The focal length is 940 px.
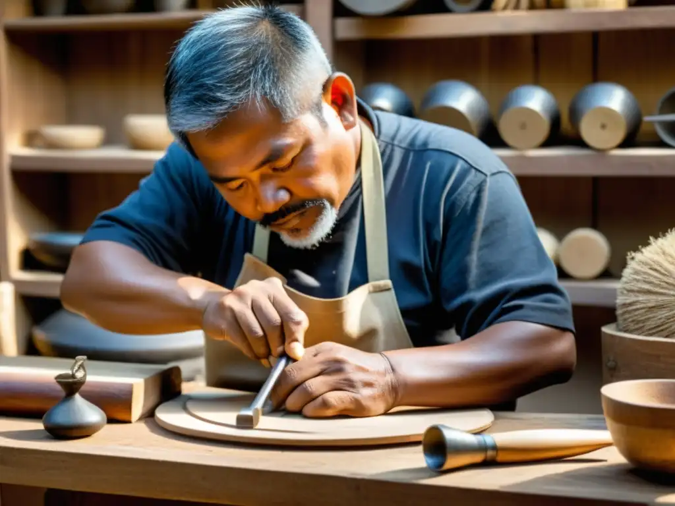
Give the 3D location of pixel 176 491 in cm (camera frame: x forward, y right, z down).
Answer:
(137, -24, 35)

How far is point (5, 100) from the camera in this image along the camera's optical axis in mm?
3697

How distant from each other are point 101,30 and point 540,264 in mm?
2686

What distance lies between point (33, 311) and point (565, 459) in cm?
300

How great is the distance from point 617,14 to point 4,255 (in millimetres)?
2471

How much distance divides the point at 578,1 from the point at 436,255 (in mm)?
1531

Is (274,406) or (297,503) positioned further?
(274,406)

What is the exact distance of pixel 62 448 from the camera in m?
1.45

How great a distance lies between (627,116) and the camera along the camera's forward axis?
3.04 metres

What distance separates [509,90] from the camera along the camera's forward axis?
3520 millimetres

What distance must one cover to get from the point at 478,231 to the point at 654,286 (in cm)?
36

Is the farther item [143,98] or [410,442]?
[143,98]

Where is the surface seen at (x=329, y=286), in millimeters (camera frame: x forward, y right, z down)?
(1966, -17, 70)

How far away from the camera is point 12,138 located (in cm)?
377

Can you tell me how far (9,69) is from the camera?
3.73m

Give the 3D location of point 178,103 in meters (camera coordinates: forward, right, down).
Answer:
(1.67, -0.28, -0.27)

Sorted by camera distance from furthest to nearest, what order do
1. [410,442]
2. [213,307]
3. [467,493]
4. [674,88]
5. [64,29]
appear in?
1. [64,29]
2. [674,88]
3. [213,307]
4. [410,442]
5. [467,493]

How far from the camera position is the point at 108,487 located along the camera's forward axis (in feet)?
4.63

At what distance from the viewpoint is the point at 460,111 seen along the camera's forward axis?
10.3ft

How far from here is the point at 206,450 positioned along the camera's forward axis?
56.4 inches

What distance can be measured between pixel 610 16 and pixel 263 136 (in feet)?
5.92

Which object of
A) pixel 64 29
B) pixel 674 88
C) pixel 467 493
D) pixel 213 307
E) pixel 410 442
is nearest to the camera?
pixel 467 493

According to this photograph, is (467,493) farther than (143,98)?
No
